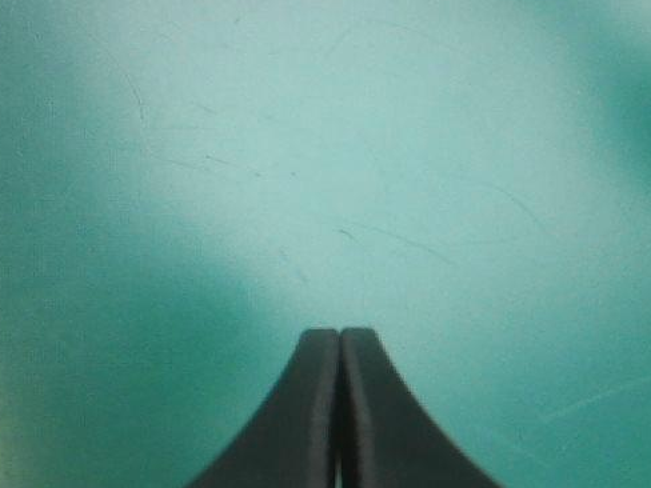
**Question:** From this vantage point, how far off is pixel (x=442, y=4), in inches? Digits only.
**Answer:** 10.7

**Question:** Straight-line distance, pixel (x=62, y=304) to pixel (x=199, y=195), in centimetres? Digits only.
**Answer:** 6.3

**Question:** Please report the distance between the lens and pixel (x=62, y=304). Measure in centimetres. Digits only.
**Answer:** 24.4

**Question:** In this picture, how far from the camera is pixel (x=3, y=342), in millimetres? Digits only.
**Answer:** 241

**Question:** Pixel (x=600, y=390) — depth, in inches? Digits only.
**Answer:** 11.0

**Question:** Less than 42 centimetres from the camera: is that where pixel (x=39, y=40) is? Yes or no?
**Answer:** yes

